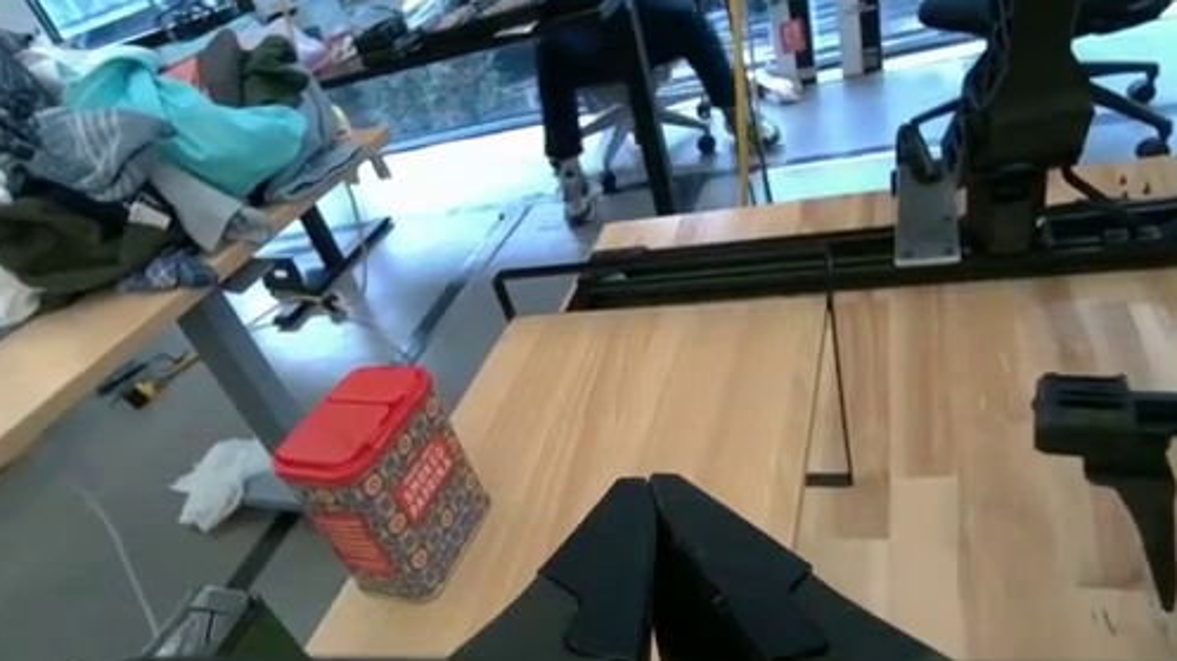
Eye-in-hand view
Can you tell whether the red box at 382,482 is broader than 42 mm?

yep

